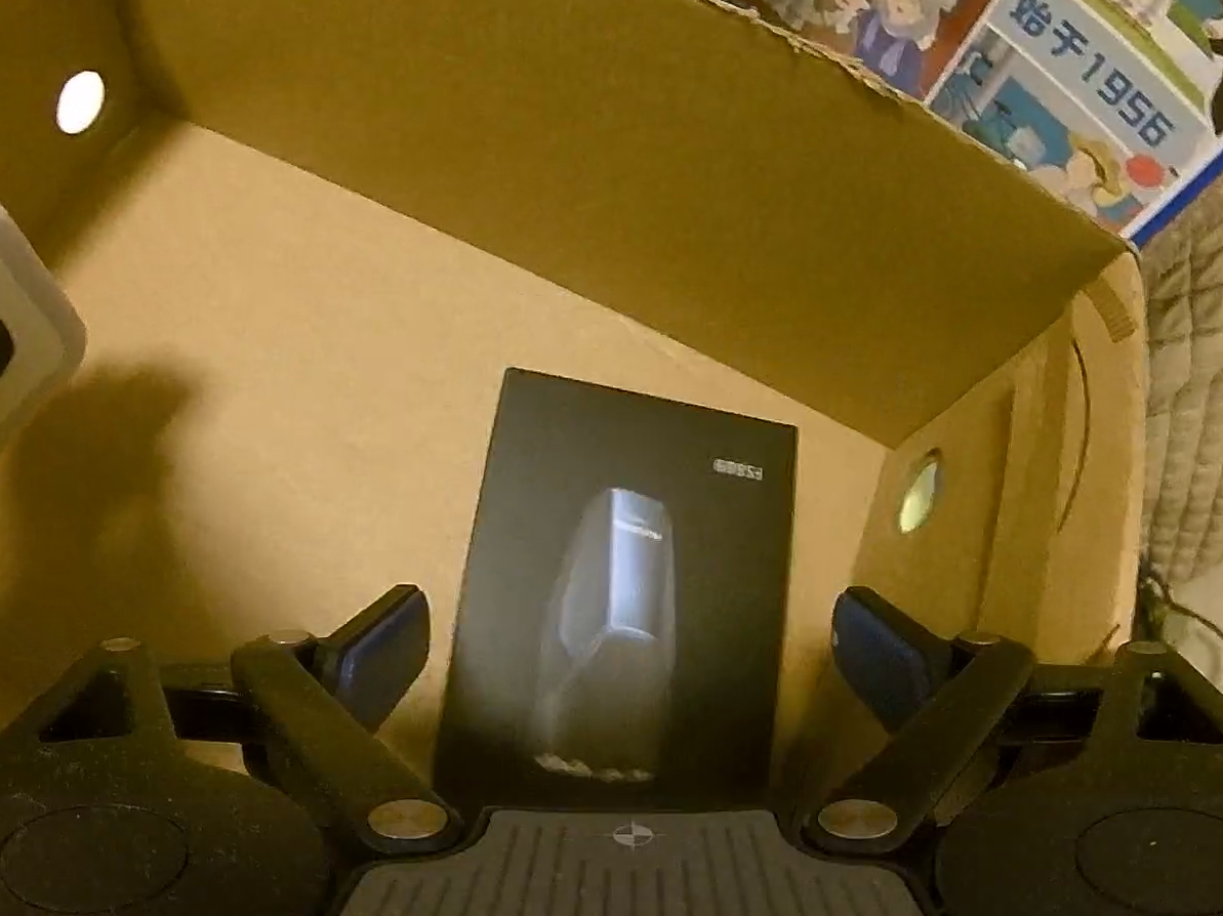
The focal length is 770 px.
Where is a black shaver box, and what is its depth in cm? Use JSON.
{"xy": [624, 577], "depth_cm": 17.9}
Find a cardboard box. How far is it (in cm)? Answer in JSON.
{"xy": [391, 157], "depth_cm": 23.0}
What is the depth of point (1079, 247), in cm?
15.5
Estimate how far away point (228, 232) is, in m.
0.241
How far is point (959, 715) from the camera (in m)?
0.074
